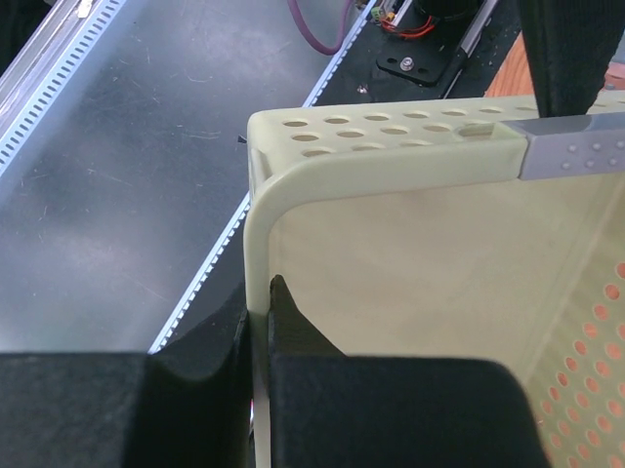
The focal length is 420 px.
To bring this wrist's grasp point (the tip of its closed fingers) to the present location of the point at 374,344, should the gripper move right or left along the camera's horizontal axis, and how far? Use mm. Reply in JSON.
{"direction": "right", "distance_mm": 46}

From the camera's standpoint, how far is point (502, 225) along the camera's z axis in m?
0.19

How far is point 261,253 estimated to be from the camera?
0.305 feet

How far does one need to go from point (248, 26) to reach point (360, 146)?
1.560 ft

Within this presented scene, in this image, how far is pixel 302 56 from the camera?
48.3 cm

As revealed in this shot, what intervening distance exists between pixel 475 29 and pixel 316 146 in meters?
0.42

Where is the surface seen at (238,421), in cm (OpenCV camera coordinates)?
(-1.4, 3.6, 8.0)

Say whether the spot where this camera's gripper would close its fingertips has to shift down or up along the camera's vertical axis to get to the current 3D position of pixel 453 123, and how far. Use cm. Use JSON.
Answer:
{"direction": "up", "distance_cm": 5.0}

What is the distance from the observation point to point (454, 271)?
0.19 m

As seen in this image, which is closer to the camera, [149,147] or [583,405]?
[583,405]

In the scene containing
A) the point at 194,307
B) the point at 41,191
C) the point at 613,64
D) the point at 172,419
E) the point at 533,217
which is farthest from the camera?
the point at 41,191

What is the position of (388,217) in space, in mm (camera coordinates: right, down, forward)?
(30, -6, 170)

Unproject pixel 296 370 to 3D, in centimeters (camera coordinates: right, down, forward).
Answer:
(-0.1, 1.1, 3.4)

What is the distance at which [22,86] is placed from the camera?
1.871 feet

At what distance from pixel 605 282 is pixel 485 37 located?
1.110 feet

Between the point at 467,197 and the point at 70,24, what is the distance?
2.147 feet

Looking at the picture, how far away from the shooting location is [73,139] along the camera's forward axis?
52.1cm

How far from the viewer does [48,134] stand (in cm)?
53.4

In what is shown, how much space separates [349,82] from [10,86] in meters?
0.50

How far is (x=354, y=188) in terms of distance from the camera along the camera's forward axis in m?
0.09

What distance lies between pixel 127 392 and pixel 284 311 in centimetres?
7.6

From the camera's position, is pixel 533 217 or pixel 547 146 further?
pixel 533 217

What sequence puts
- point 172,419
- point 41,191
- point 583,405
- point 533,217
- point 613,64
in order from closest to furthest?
point 172,419 < point 533,217 < point 583,405 < point 613,64 < point 41,191

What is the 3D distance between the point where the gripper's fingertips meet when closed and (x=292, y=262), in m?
0.02

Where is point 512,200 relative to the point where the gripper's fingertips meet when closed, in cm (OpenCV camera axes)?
(10.1, -3.3, 3.5)

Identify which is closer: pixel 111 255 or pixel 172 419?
pixel 172 419

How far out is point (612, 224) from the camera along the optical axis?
0.19 m
